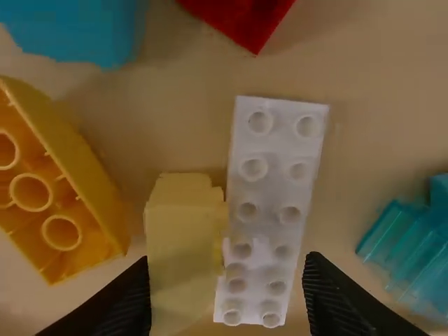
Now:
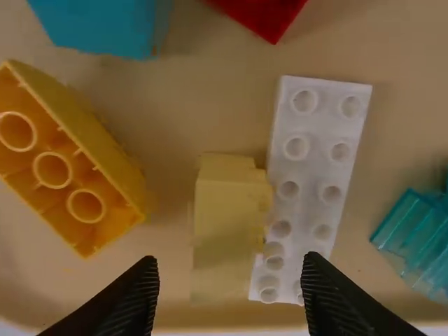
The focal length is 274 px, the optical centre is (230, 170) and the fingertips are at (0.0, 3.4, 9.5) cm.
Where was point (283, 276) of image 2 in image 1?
[248, 297]
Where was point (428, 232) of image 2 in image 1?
[412, 245]
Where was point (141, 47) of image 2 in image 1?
[114, 56]
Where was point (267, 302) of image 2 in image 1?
[231, 324]
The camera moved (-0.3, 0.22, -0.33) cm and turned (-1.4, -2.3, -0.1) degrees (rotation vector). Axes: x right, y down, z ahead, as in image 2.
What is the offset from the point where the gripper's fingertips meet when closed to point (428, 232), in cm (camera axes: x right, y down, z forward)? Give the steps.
In image 1: (412, 245)
Lens distortion: small
With the camera's turn undone = (412, 245) rotated by (1.4, 2.3, 0.1) degrees = (427, 240)
Disparity in y = 240 − 232 = 8 px, too small to triangulate
Estimated depth ≈ 10.3 cm
Right of the camera ≈ 7.6 cm
Down from the camera ≈ 2.4 cm
Offset = (right, down, depth) − fingertips = (7.6, 2.4, 10.3) − (0.0, 3.4, 9.5) = (7.6, -1.0, 0.8) cm
Between the fingers? no
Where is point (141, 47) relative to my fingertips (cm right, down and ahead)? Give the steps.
In image 1: (114, 56)
Lens distortion: small
With the camera's turn undone = (114, 56) rotated by (1.4, 2.3, 0.1) degrees = (126, 50)
Disparity in x = 126 − 141 = -15 px
Pixels from centre = 126 − 230 = -104 px
Depth = (focal length × move right − pixels from centre × move ahead) ÷ disparity = (274 × (-0.3) − (-104) × (-0.33)) ÷ (-15) = (-82.2 − 34.32) ÷ (-15) = -116.52 ÷ (-15) = 7.8 cm
Right of the camera = (x − centre x) × depth ÷ focal length = (141 − 230) × 7.8 ÷ 274 = -2.5 cm
Down from the camera = (y − centre y) × depth ÷ focal length = (47 − 170) × 7.8 ÷ 274 = -3.5 cm
Offset = (right, down, depth) − fingertips = (-2.5, -3.5, 7.8) − (0.0, 3.4, 9.5) = (-2.5, -6.9, -1.7) cm
Between the fingers? no
